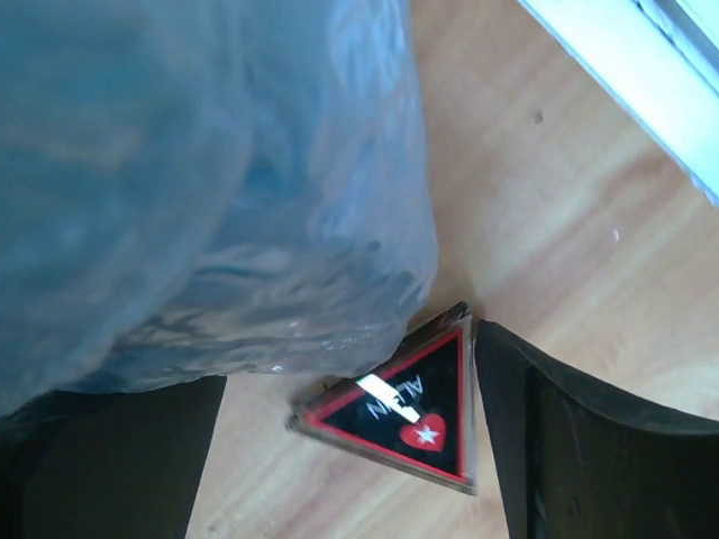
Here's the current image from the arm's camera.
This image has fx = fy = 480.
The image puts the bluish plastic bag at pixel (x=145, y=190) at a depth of 5.9 cm.
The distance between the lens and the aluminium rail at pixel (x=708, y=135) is 13.6 cm.
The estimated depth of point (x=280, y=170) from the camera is 7.1 cm.
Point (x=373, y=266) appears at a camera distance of 10.0 cm.
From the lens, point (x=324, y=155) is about 7.7 cm away.
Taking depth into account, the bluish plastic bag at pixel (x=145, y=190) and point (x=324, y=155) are 2.8 cm apart.
